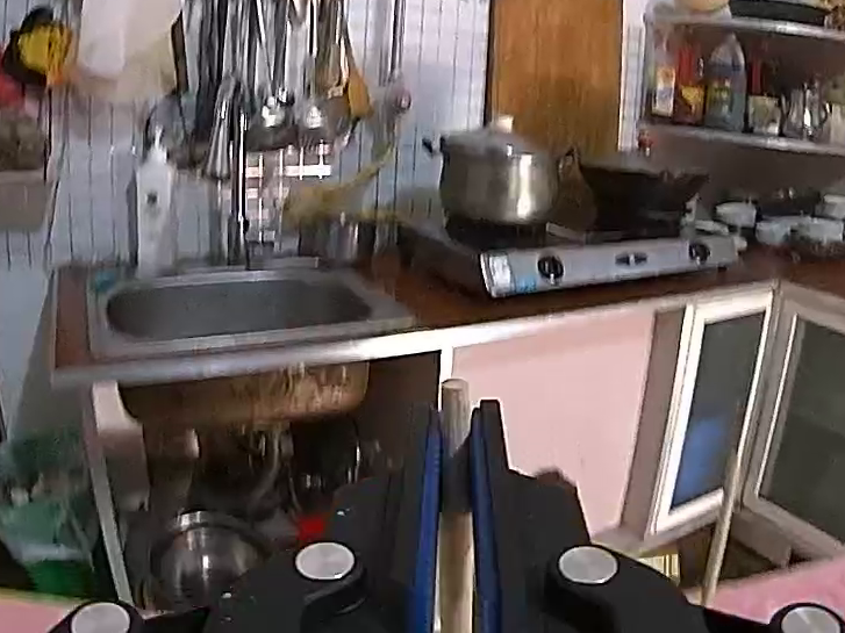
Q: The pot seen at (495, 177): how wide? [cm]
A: About 23.5 cm across.
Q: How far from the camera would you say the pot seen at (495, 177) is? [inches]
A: The camera is 54.4 in from the pot seen at (495, 177).
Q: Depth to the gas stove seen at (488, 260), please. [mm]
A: Estimated at 1276 mm.
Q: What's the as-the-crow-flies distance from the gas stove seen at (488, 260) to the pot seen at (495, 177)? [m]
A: 0.192 m or so.
